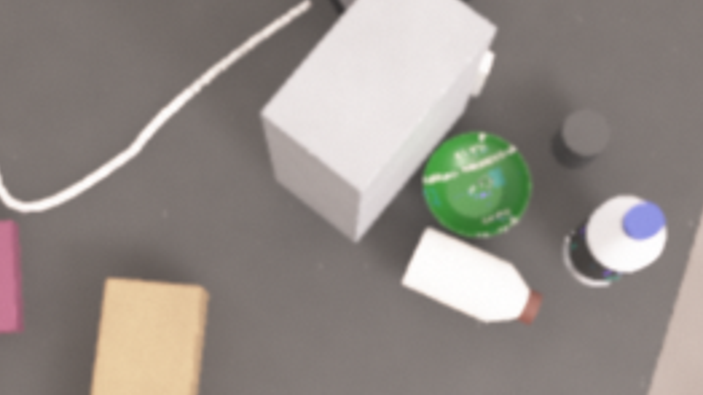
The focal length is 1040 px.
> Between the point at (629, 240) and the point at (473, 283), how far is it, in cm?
14.1 centimeters
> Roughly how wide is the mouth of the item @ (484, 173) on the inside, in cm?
9.5 centimeters
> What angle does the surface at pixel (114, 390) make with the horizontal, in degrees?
0°
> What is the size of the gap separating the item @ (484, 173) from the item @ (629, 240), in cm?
4.8 centimeters
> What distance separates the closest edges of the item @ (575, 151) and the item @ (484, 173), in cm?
3.4 centimeters
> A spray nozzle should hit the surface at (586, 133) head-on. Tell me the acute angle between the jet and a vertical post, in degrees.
0°
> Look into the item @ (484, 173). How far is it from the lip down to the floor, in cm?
2.3 centimeters
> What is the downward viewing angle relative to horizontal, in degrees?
77°
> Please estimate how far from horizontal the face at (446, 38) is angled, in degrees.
0°
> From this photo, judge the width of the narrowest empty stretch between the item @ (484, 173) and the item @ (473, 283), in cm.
0.8 centimeters
